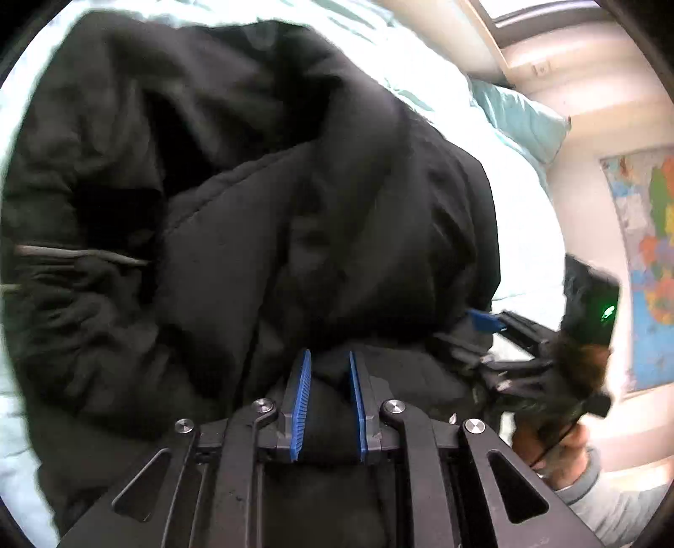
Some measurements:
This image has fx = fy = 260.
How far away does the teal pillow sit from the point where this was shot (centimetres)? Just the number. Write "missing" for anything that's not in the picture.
50.9

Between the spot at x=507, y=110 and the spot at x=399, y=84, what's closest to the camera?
spot at x=399, y=84

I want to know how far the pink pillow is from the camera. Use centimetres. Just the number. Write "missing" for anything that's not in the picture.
missing

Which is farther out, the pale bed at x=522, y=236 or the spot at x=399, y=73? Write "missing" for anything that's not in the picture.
pale bed at x=522, y=236

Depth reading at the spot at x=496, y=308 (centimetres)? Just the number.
43.7

